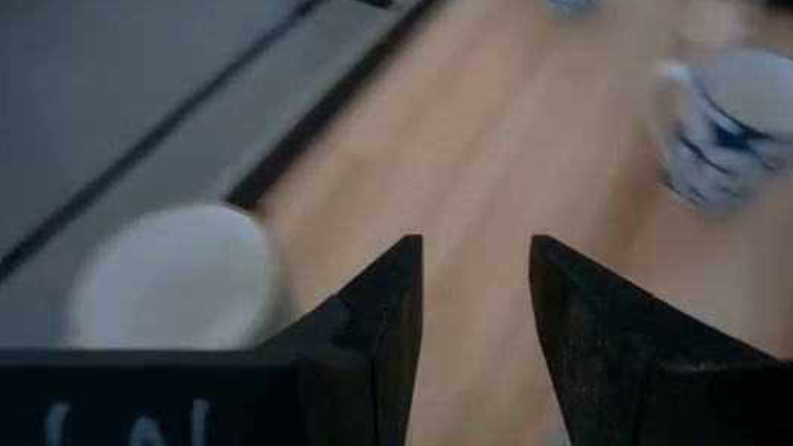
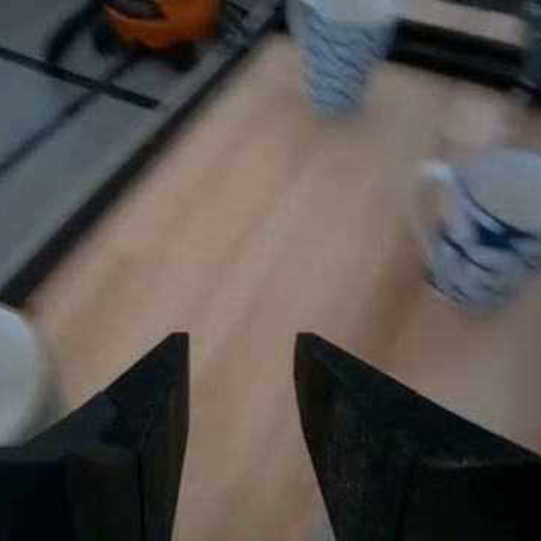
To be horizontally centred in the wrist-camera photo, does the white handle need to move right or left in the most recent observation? left
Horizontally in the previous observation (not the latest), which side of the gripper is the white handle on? right
